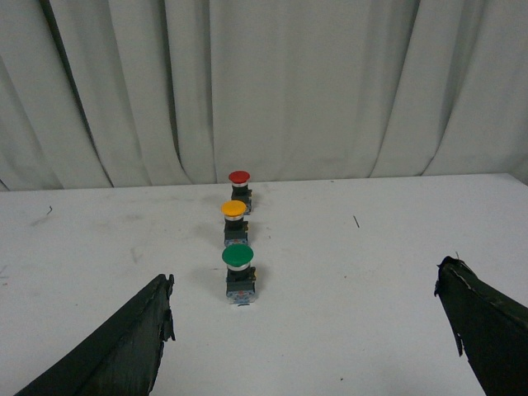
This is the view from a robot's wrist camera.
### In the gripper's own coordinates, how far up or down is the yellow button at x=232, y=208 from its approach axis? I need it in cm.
down by 18.3

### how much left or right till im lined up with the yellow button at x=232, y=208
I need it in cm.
left by 5.8

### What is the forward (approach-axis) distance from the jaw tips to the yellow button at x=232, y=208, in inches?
13.5

